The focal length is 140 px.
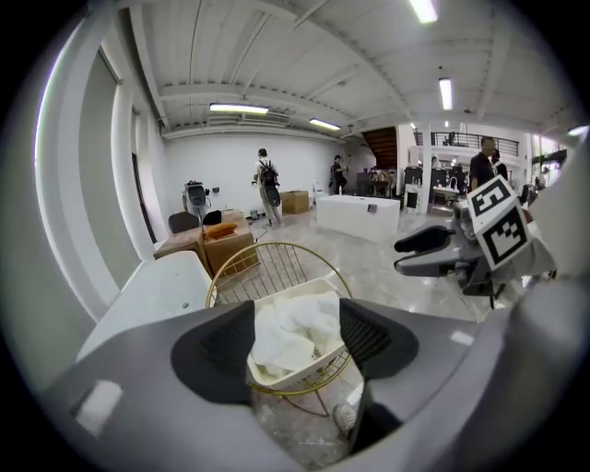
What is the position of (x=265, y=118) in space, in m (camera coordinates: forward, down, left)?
(2.742, -2.750, 0.745)

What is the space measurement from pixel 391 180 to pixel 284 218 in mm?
3465

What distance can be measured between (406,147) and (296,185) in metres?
3.792

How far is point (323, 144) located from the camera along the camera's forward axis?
14.721ft

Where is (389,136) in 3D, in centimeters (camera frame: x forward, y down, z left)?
(352.1, -316.1, -307.4)

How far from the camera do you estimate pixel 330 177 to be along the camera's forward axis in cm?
503.5

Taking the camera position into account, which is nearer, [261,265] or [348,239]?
[261,265]

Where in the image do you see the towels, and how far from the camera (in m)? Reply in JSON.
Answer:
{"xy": [290, 333], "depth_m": 0.316}

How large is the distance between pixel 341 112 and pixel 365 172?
6.435 feet

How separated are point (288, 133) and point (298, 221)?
2.628 meters

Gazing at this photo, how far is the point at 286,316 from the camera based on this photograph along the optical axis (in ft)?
1.158

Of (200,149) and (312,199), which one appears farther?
(312,199)

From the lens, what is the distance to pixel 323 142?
4.461 m

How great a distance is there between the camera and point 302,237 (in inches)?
91.06

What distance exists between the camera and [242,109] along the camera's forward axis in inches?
78.20

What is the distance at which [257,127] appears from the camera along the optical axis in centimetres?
288.4

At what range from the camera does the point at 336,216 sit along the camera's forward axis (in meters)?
2.367

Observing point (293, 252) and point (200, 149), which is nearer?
point (293, 252)
